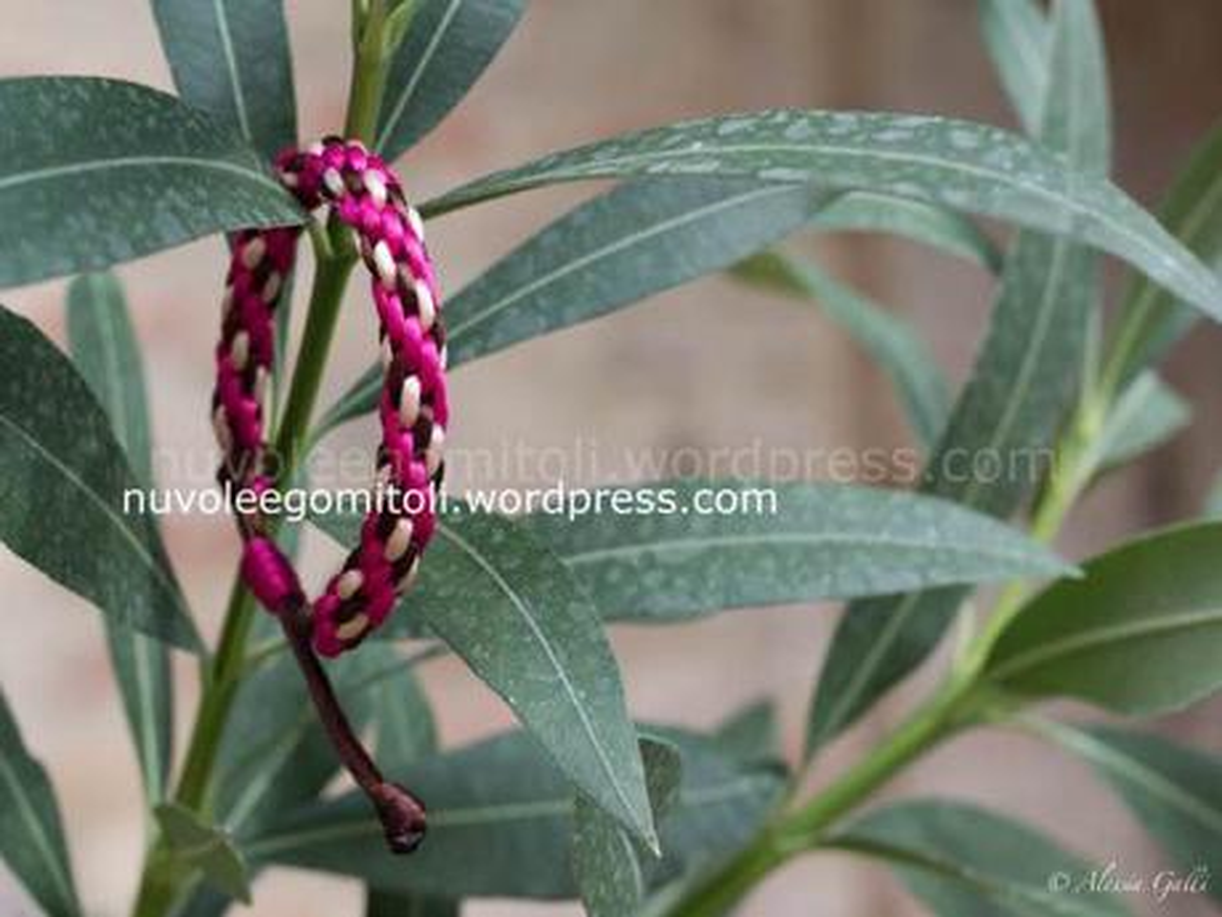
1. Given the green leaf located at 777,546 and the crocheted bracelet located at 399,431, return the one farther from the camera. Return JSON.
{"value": "green leaf"}
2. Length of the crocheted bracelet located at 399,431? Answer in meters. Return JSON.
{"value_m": 0.091}
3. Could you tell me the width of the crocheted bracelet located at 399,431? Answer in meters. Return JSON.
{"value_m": 0.029}
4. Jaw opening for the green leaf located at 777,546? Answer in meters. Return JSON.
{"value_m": 0.017}
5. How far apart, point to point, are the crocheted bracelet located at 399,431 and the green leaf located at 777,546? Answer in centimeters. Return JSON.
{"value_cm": 7.6}
